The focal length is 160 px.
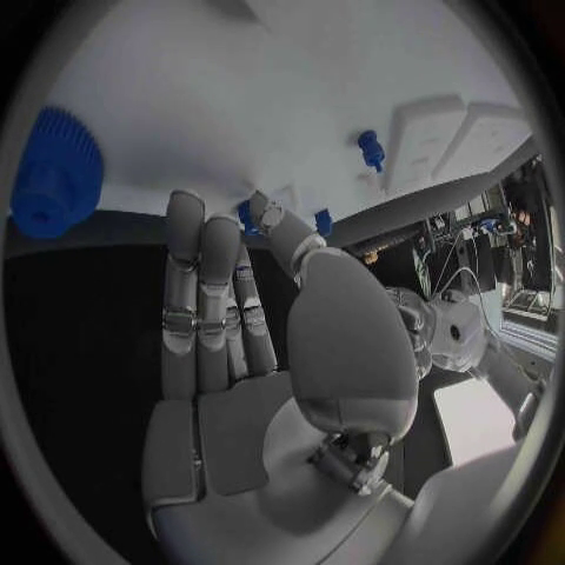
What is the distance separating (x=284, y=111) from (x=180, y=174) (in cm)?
6.1

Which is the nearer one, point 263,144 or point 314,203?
point 263,144

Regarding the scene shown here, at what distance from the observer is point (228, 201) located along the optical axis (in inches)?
4.52

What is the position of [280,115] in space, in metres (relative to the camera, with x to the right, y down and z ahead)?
(0.001, -0.062, 0.059)

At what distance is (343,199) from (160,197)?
0.175m

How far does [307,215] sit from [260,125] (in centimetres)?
13.5

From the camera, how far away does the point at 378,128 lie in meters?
0.069

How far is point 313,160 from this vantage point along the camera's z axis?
3.76 inches

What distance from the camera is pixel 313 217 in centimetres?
20.0

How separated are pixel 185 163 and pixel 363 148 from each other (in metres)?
0.105

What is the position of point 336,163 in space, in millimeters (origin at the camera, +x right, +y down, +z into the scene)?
(43, -71, 101)

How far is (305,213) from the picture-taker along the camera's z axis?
0.591ft

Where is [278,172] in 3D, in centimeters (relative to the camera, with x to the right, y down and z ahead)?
(0.0, -6.1, 10.0)

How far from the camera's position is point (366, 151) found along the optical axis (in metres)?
0.076

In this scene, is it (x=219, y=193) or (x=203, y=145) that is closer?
(x=203, y=145)

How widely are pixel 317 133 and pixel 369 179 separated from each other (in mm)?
84

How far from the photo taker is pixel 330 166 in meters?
0.104

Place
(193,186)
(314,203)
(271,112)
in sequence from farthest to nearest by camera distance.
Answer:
(314,203), (193,186), (271,112)

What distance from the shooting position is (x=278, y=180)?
10.9 centimetres

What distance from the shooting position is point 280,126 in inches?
2.54

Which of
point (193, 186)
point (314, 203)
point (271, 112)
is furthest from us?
point (314, 203)

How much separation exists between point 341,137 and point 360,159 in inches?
1.34

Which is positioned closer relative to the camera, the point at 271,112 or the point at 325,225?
the point at 271,112
